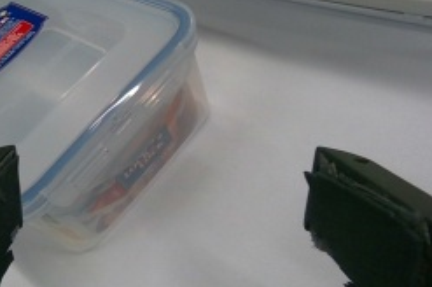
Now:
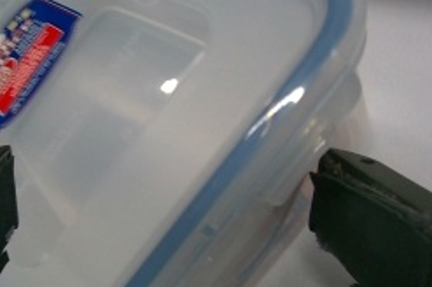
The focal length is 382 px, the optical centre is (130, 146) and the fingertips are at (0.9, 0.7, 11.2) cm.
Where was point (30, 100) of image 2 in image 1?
[7, 64]
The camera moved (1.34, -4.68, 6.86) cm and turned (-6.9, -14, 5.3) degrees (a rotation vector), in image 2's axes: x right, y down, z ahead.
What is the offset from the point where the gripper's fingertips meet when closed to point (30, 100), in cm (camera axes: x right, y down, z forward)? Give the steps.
Match in image 1: (7, 64)
Lens distortion: small
Corrected for the turn = (7, 64) rotated by (6.9, 14, -5.3) degrees = (93, 27)
Parallax in y = 27 − 100 = -73 px
Pixels from centre = 27 − 146 = -119 px
Depth = (focal length × move down − pixels from centre × move ahead) ÷ parallax = (382 × (-4.68) − (-119) × 6.86) ÷ (-73) = (-1787.76 − (-816.34)) ÷ (-73) = -971.42 ÷ (-73) = 13.3 cm
Right of the camera = (x − centre x) × depth ÷ focal length = (30 − 130) × 13.3 ÷ 382 = -3.5 cm
Down from the camera = (y − centre y) × depth ÷ focal length = (100 − 146) × 13.3 ÷ 382 = -1.6 cm
From the fingertips = (right, down, depth) − fingertips = (-3.5, -1.6, 13.3) − (0.9, 0.7, 11.2) = (-4.4, -2.3, 2.1) cm
Between the fingers? no
